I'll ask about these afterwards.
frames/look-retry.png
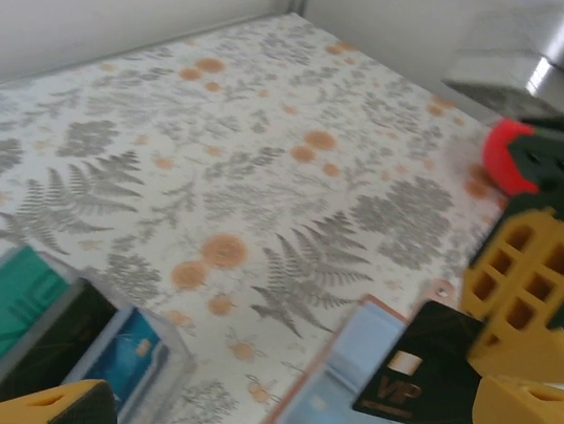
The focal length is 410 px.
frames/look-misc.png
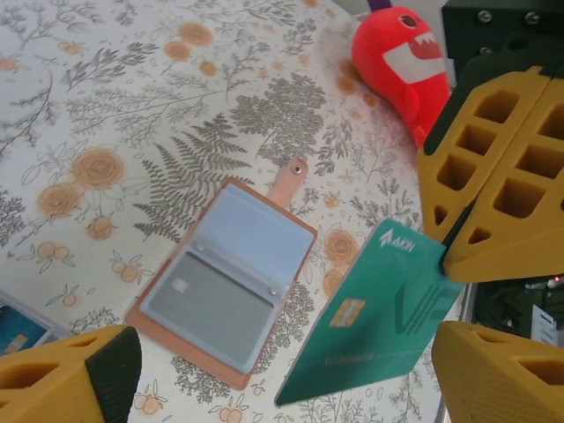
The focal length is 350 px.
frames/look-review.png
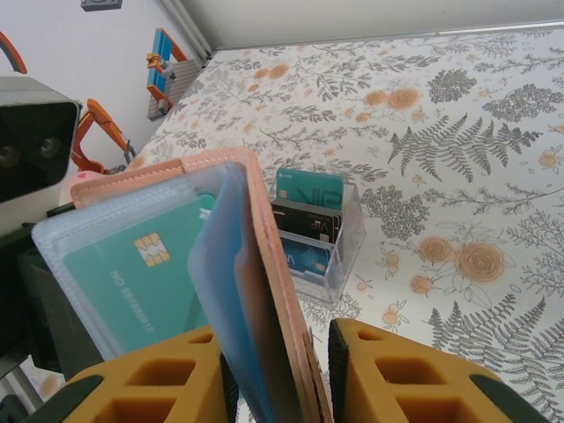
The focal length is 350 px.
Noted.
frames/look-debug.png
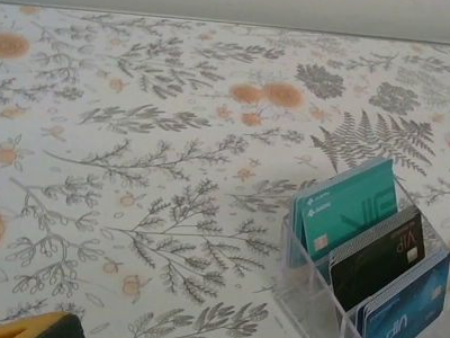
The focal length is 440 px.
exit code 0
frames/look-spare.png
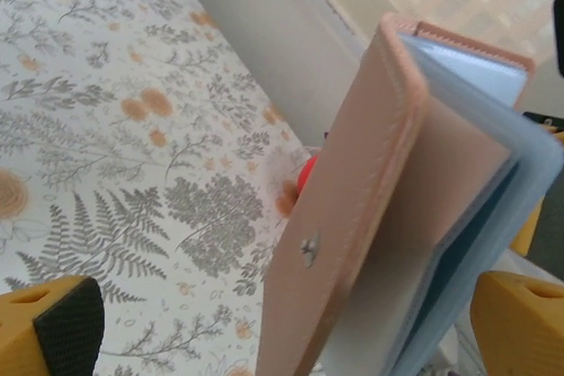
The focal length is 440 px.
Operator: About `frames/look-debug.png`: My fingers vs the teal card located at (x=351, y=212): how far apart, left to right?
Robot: 3.9 centimetres to the right.
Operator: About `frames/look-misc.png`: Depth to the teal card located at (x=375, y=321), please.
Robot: It's about 10.1 centimetres away.
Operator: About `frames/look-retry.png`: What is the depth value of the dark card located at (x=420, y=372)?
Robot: Somewhere near 15.9 centimetres.
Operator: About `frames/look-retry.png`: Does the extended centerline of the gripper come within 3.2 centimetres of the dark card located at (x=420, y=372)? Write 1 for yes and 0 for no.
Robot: 0
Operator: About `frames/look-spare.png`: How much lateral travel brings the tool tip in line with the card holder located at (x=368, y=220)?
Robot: Something like 1.6 centimetres to the right.
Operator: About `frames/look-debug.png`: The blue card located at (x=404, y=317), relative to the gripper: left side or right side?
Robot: Right, judging by the image.
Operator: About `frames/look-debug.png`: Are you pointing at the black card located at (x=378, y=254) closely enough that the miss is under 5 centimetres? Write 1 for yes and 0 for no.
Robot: 0
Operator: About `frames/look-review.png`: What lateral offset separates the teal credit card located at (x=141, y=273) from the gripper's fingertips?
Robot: Looks like 4.6 centimetres to the left.
